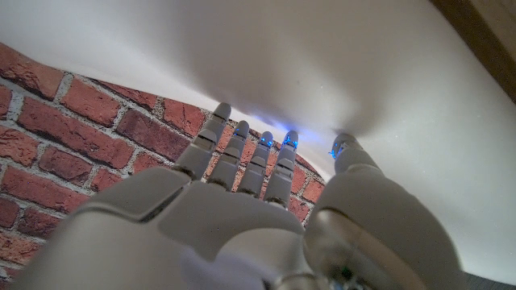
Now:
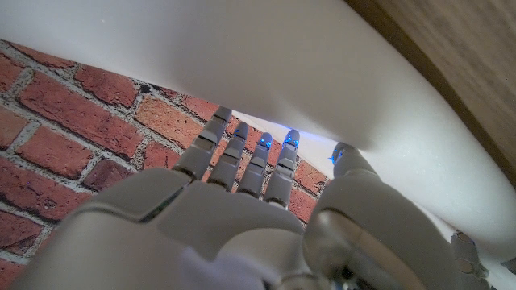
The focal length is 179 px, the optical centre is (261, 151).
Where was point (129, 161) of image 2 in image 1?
[151, 112]
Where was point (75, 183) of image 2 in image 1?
[110, 130]
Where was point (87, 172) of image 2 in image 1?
[117, 122]
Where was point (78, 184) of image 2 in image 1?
[113, 131]
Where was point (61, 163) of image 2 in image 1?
[97, 113]
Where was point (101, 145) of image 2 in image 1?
[126, 96]
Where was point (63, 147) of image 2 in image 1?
[95, 98]
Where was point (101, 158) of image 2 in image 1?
[128, 108]
